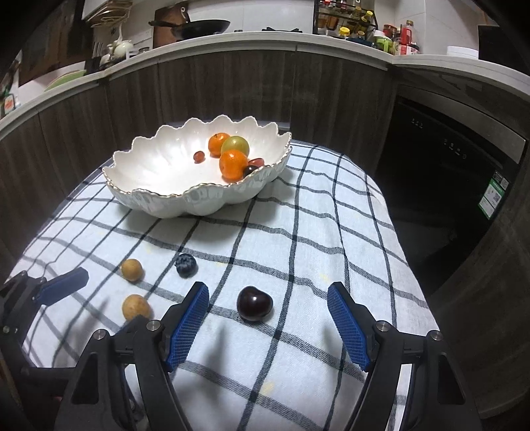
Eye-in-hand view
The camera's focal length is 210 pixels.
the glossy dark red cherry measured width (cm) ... 2.7
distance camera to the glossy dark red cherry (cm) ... 14.2
